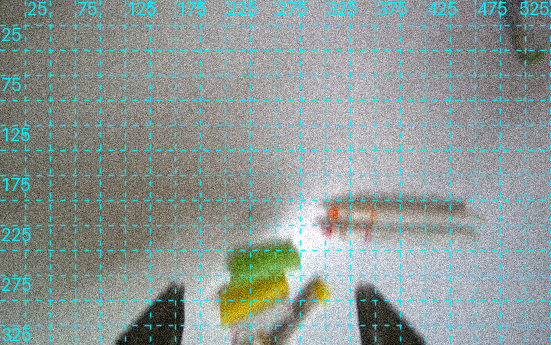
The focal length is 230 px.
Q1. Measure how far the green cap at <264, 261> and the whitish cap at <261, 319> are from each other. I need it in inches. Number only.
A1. 1.3

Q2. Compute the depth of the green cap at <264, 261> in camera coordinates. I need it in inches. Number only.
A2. 5.2

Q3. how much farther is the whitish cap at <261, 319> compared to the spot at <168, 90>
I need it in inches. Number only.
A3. 0.8

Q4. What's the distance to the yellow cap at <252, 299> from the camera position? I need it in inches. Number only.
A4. 5.2

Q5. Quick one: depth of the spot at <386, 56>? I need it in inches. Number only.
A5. 5.6

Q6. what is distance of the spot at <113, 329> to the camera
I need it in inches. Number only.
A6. 4.9

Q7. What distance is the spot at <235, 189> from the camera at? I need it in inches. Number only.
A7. 5.1

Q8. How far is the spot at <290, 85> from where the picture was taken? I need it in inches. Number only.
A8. 5.1

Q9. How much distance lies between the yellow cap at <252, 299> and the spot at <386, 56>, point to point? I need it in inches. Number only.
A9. 6.2

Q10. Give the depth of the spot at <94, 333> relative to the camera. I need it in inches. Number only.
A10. 4.8

